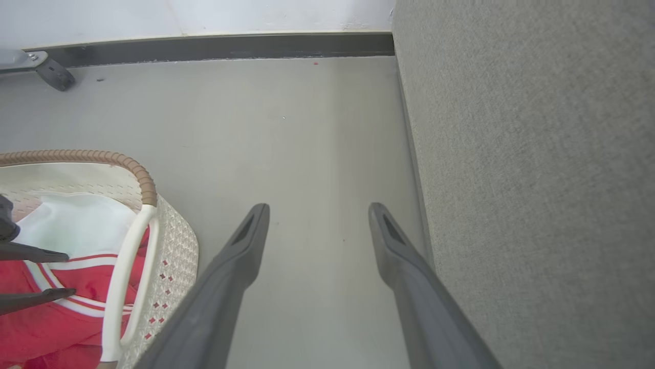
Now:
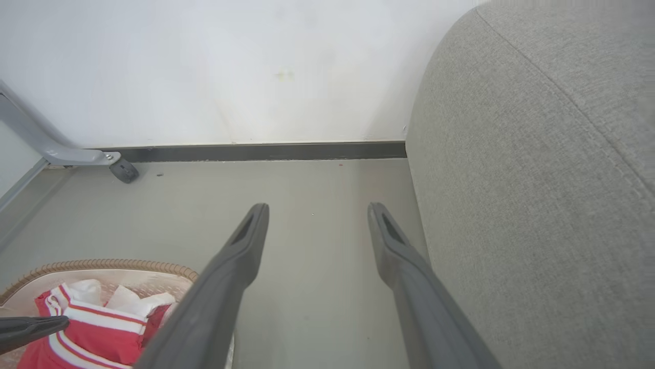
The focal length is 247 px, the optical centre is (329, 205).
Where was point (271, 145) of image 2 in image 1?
[231, 37]
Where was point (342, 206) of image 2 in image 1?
[316, 109]
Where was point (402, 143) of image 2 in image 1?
[388, 36]
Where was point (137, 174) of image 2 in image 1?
[72, 79]
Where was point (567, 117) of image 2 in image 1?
out of view
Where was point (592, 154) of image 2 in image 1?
out of view
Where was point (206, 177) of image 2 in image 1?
[155, 79]
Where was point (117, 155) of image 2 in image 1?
[44, 54]
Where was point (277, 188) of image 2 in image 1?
[241, 91]
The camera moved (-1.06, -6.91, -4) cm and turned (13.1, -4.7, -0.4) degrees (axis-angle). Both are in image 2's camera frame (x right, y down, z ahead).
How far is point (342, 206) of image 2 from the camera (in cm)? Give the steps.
Match in image 1: (316, 109)
Lens distortion: small
Without the rotation = (316, 109) rotated by (-13.1, 4.7, 0.4) degrees = (337, 170)
Parallax in y = 170 - 206 = -36 px
Pixels from centre = 170 - 205 = -35 px
Depth = (focal length × move down - pixels from centre × move ahead) / parallax = (247 × (-6.91) - (-35) × (-4)) / (-36) = (-1706.77 - 140) / (-36) = -1846.77 / (-36) = 51.3 cm
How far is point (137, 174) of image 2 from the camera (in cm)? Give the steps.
Match in image 1: (72, 79)
Lens distortion: too large to triangulate
Depth by eye ≈ 59.6 cm
